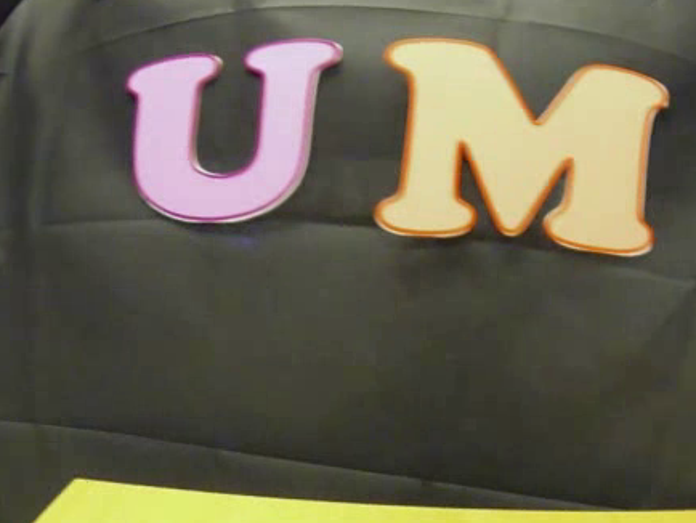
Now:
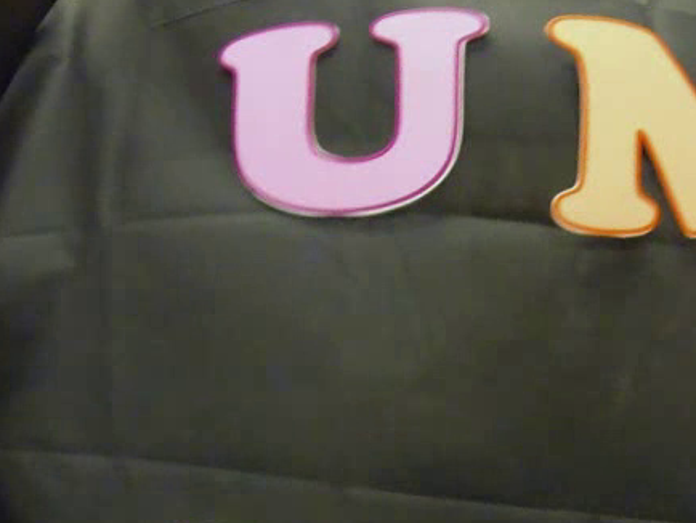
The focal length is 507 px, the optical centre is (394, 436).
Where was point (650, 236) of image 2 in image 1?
[469, 235]
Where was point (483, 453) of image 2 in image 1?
[326, 422]
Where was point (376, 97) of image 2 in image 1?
[244, 120]
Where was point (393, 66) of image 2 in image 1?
[259, 93]
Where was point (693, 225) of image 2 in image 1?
[510, 224]
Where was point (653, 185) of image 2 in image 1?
[471, 190]
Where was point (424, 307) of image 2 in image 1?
[274, 299]
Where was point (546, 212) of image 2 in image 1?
[372, 218]
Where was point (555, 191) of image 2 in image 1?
[379, 199]
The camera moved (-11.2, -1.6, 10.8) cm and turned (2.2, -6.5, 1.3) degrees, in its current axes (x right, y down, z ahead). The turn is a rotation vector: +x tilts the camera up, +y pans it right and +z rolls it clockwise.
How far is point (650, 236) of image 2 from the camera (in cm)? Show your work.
Same point in image 1: (469, 235)
Lens distortion: too large to triangulate
Estimated depth ≈ 42.4 cm
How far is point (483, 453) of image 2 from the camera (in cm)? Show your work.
Same point in image 1: (326, 422)
Lens distortion: small
With the camera's turn undone = (326, 422) rotated by (-2.2, 6.5, -1.3) degrees = (384, 442)
Shift in x = 384 - 483 = -99 px
Pixels from centre = 384 - 394 = -10 px
Depth = (focal length × move right - pixels from centre × move ahead) / shift = (507 × (-11.2) - (-10) × 10.8) / (-99) = (-5678.4 - (-108)) / (-99) = -5570.4 / (-99) = 56.3 cm
